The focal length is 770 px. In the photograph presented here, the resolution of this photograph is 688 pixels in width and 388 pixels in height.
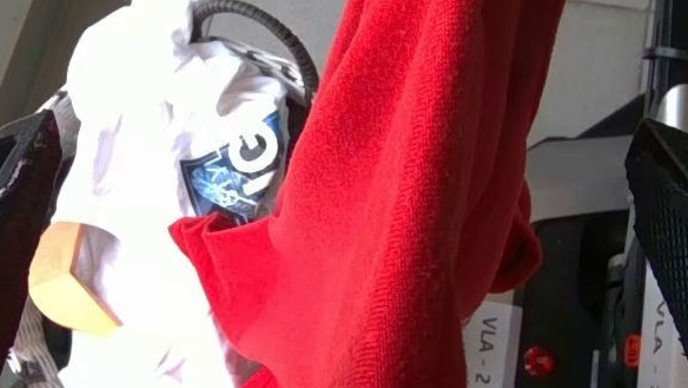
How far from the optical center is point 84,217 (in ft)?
2.244

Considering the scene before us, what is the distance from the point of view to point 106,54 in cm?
69.8

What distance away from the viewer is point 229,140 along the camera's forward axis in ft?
2.261

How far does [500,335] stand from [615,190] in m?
0.179

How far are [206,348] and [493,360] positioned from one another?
0.869ft

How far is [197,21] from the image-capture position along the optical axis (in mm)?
686

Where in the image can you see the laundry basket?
(253, 31)

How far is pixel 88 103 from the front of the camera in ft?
2.300

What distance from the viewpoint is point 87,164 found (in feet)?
2.278

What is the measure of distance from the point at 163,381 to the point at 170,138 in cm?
21.5

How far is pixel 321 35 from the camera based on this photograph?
1.095 meters

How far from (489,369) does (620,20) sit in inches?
23.08

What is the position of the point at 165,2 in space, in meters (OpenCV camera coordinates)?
(-0.166, -0.177, 0.694)

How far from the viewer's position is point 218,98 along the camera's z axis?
684 millimetres

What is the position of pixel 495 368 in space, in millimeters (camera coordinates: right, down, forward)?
(137, 159, 724)
